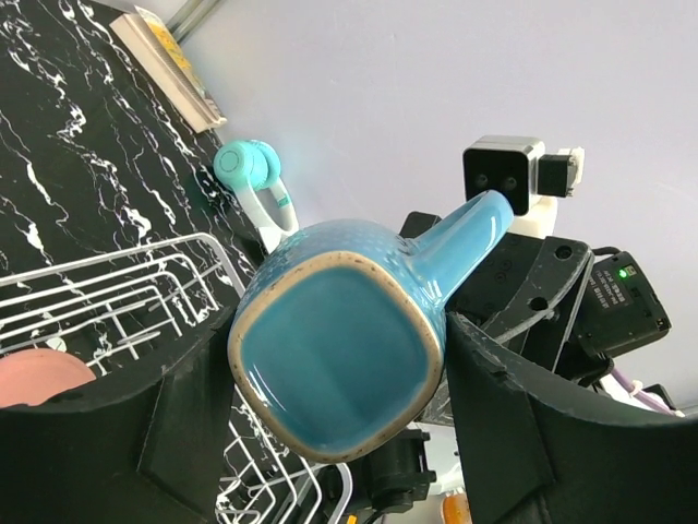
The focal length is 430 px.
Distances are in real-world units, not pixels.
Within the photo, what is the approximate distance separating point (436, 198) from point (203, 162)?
0.40 m

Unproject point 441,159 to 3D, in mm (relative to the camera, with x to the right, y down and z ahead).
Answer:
(155, -181, 727)

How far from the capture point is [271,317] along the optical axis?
0.11 m

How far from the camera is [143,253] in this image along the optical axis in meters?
0.50

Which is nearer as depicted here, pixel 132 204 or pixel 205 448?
pixel 205 448

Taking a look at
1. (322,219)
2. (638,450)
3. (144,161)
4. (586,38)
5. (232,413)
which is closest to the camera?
(638,450)

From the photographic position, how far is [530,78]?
652 mm

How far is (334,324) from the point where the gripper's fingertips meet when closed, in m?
0.04

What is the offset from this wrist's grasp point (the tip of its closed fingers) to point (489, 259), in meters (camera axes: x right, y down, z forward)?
(0.081, -0.023, 0.093)

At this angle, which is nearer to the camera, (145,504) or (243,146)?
(145,504)

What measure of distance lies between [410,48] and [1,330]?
658 mm

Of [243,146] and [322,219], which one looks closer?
[243,146]

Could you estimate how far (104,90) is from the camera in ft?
1.87

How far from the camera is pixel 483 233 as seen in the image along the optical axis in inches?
5.76

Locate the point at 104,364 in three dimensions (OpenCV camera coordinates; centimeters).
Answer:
(-23.6, 9.4, 40.3)

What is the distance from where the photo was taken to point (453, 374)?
0.12 metres

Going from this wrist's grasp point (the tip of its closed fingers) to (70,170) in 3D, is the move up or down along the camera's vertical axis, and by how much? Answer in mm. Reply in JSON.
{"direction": "up", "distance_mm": 125}

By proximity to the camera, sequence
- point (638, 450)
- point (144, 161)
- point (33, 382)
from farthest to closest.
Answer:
point (144, 161) > point (33, 382) > point (638, 450)

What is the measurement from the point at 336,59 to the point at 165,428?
2.484 ft

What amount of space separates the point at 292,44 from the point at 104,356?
0.60 meters

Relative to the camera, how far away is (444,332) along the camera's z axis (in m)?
0.12

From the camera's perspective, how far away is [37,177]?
0.43 meters

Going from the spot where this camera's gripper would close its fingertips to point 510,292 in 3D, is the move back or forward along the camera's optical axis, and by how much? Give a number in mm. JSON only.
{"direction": "forward", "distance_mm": 78}

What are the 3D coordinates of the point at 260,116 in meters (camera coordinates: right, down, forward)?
(-0.170, -0.282, 0.799)

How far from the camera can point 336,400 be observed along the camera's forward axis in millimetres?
115

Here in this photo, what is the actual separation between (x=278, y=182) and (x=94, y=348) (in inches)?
19.25
